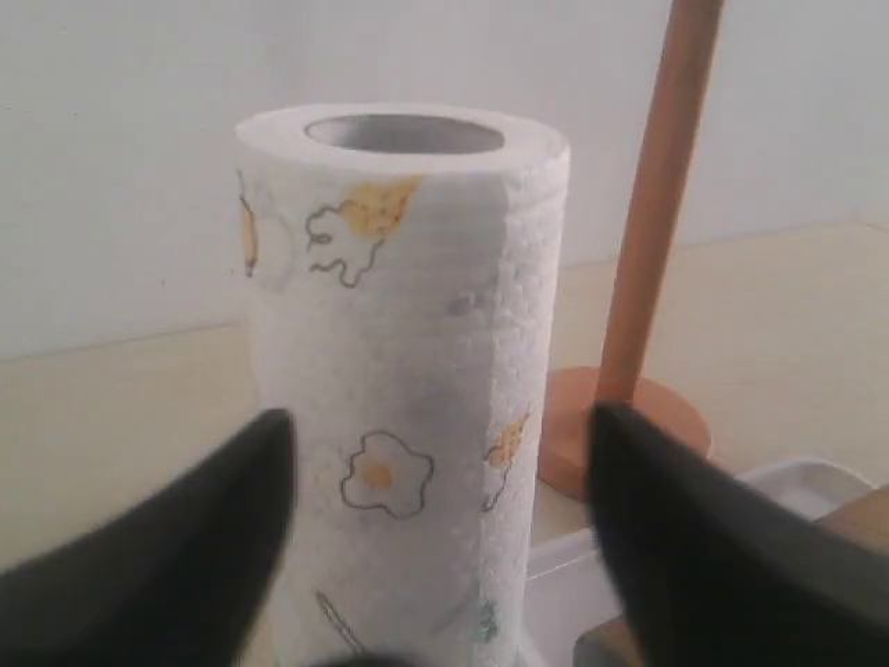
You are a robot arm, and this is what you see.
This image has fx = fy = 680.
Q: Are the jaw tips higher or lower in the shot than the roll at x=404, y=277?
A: lower
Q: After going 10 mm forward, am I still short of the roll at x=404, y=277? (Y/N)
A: Y
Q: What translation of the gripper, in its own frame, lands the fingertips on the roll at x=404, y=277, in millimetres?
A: left 9 mm, then up 27 mm, then forward 34 mm
